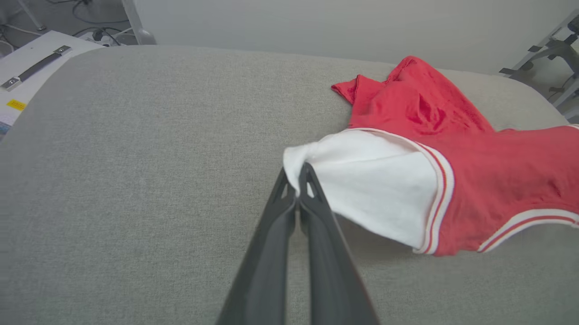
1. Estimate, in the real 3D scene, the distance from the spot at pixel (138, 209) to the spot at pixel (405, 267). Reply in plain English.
Approximately 27.6 centimetres.
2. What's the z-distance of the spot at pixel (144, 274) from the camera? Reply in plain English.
18.7 centimetres or so.
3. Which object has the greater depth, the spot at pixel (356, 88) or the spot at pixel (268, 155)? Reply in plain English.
The spot at pixel (356, 88) is the farther one.
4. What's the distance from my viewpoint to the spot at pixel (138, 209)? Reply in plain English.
Maybe 21.1 centimetres.
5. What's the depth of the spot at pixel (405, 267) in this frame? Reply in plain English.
I'd say 22.6 centimetres.
